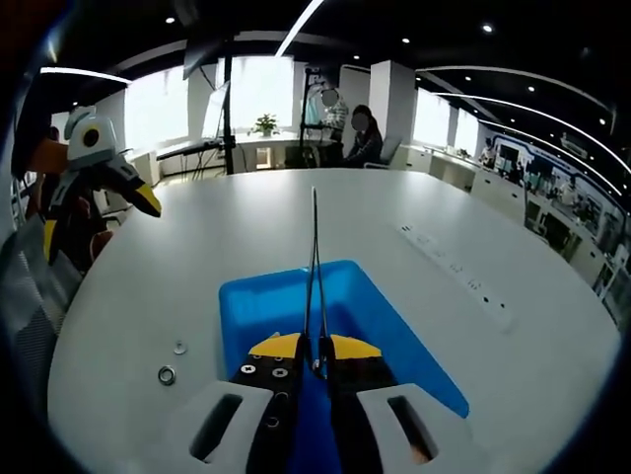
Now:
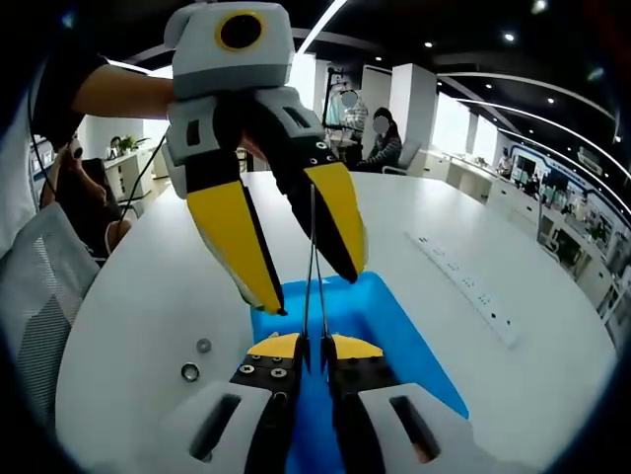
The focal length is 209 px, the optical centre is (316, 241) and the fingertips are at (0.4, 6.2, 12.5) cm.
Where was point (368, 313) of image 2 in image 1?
[348, 303]
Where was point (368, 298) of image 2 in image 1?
[348, 289]
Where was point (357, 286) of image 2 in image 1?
[336, 277]
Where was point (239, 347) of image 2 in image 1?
[213, 346]
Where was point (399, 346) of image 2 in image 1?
[385, 336]
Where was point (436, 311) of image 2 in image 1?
[424, 299]
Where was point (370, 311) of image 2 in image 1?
[350, 301]
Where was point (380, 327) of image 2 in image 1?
[362, 317]
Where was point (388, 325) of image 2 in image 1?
[371, 315]
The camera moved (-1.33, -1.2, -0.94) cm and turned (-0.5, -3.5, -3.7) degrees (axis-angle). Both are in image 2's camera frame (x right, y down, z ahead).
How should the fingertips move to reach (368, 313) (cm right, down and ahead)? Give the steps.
Match in image 1: (348, 303)
Lens distortion: too large to triangulate
Estimated depth ≈ 20.2 cm
Right of the camera ≈ 5.4 cm
Down from the camera ≈ 7.4 cm
From the fingertips = (right, down, depth) - fingertips = (5.4, 7.4, 20.2) - (0.4, 6.2, 12.5) = (5.0, 1.2, 7.7) cm
Between the fingers? no
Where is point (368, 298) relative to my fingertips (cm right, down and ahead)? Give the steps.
Match in image 1: (348, 289)
Lens distortion: too large to triangulate
Estimated depth ≈ 20.1 cm
Right of the camera ≈ 5.3 cm
Down from the camera ≈ 5.8 cm
From the fingertips = (right, down, depth) - fingertips = (5.3, 5.8, 20.1) - (0.4, 6.2, 12.5) = (4.9, -0.4, 7.6) cm
Between the fingers? no
